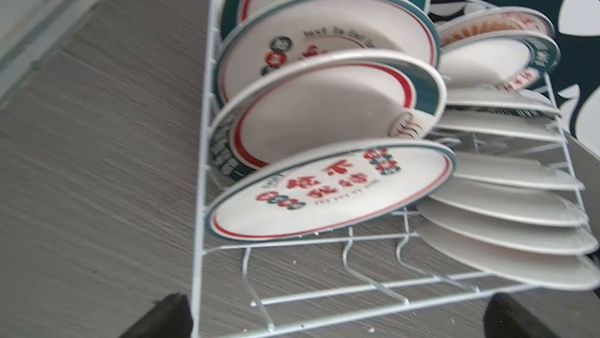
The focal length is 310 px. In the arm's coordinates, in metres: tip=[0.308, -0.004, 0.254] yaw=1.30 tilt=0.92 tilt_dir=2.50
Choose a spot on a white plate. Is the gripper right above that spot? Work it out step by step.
White plate: pixel (345, 182)
Where the gripper would land: (225, 282)
Gap right in the image ≈ 0.062 m
Gap up in the image ≈ 0.068 m
Image right, in the arm's axes = (cos(yaw), sin(yaw)) = (cos(1.30), sin(1.30)) = (0.267, 0.964)
Image up, in the arm's axes = (-sin(yaw), cos(yaw)) = (-0.964, 0.267)
Move = gap right · image right + gap up · image up = 0.062 · (0.267, 0.964) + 0.068 · (-0.964, 0.267) = (-0.049, 0.078) m
New position = tip + move = (0.308, -0.004) + (-0.049, 0.078) = (0.259, 0.074) m
Length of the move = √((-0.049)² + 0.078²) = 0.092 m
Lined up (within 0.02 m)? 0.092 ≥ 0.02, so no
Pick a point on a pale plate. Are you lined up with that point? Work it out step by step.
Pale plate: pixel (550, 271)
Where the gripper would land: (225, 282)
Gap right in the image ≈ 0.242 m
Gap up in the image ≈ 0.008 m
Image right, in the arm's axes = (cos(yaw), sin(yaw)) = (cos(1.30), sin(1.30)) = (0.267, 0.964)
Image up, in the arm's axes = (-sin(yaw), cos(yaw)) = (-0.964, 0.267)
Move = gap right · image right + gap up · image up = 0.242 · (0.267, 0.964) + 0.008 · (-0.964, 0.267) = (0.057, 0.235) m
New position = tip + move = (0.308, -0.004) + (0.057, 0.235) = (0.365, 0.231) m
Length of the move = √(0.057² + 0.235²) = 0.242 m
Lined up (within 0.02 m)? 0.242 ≥ 0.02, so no
